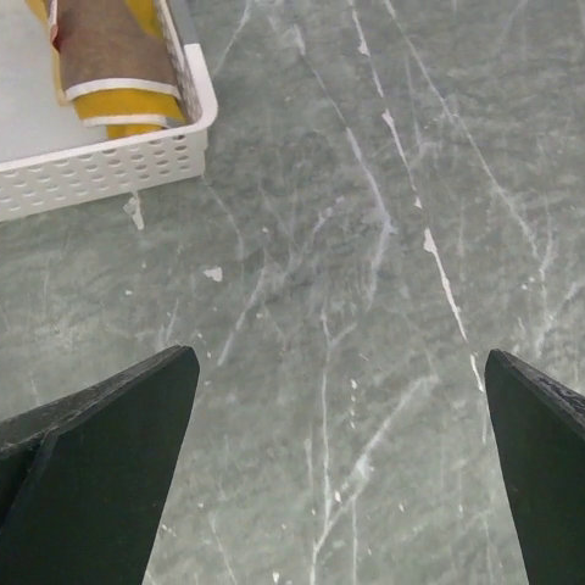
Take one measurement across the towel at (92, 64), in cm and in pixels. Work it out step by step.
Real size ≈ 8.0 cm
Edge pixels: (53, 77), (164, 43)
Apparent size = √((164 − 53)² + (77 − 43)²) = 116 px
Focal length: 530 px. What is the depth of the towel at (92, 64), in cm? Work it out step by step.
Distance = focal length × real size ÷ apparent size = 530 × 8.0 ÷ 116 = 36.6 cm
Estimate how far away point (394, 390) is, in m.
0.411
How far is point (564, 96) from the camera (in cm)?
51.9
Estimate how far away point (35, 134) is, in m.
0.396
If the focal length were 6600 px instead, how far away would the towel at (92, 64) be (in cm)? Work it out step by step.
Distance = focal length × real size ÷ apparent size = 6600 × 8.0 ÷ 116 = 455.2 cm
